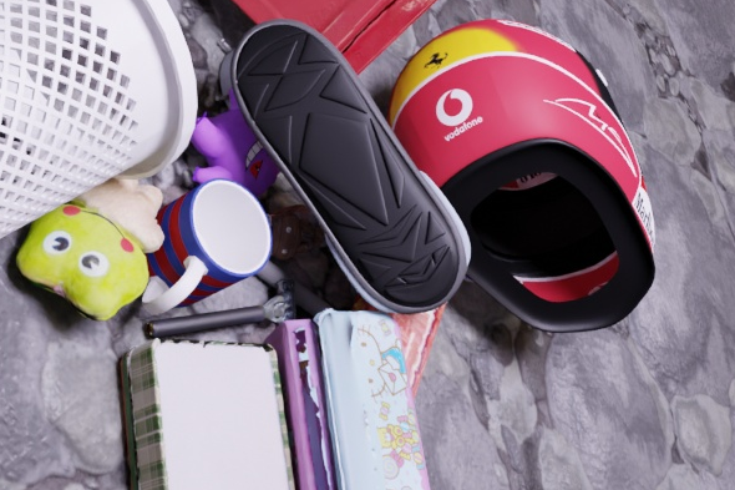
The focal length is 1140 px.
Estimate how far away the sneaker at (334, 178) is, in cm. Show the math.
Edges: (247, 31), (442, 306)
Physical span parallel to the image plane ≈ 27.0 cm
Apparent span = √((442 - 247)² + (306 - 31)²) = 337 px
Distance = focal length × physical span / apparent span = 1140 × 27.0 / 337 = 91.3 cm
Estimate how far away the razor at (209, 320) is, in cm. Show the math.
Edges: (146, 337), (292, 294)
Physical span parallel to the image plane ≈ 11.5 cm
Apparent span = √((292 - 146)² + (337 - 294)²) = 152 px
Distance = focal length × physical span / apparent span = 1140 × 11.5 / 152 = 86.2 cm
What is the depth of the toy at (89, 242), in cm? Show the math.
Edges: (19, 246), (161, 246)
Physical span parallel to the image plane ≈ 9.8 cm
Apparent span = 161 - 19 = 142 px
Distance = focal length × physical span / apparent span = 1140 × 9.8 / 142 = 78.7 cm
